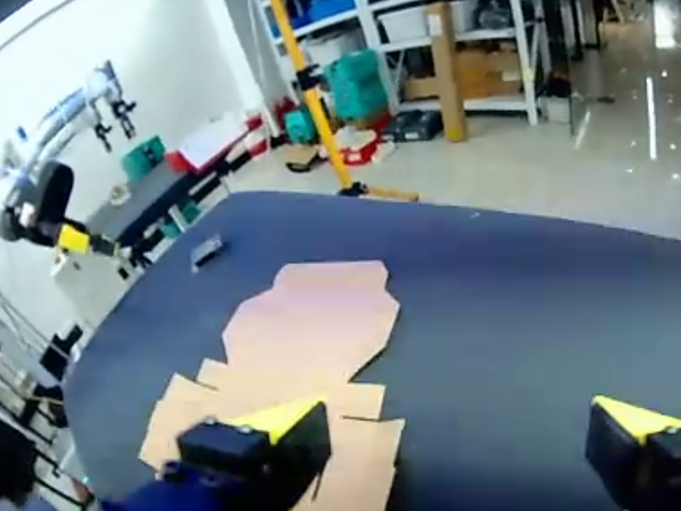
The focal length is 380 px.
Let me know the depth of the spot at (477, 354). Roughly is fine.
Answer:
About 35 cm.
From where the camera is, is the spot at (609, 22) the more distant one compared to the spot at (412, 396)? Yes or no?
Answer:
Yes
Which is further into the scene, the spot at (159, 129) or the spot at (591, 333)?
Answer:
The spot at (159, 129) is more distant.
